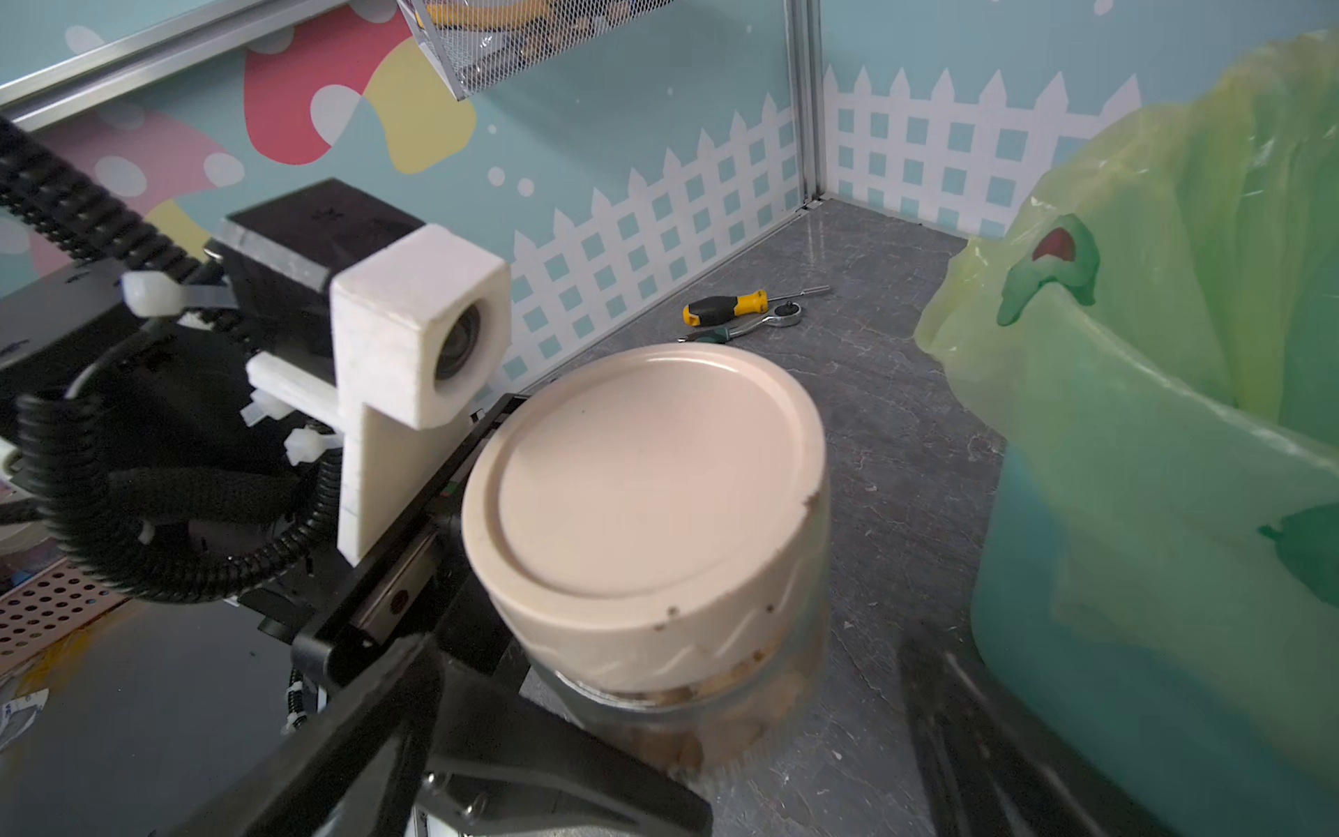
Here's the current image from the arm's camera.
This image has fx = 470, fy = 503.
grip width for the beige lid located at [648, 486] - 7.3 centimetres
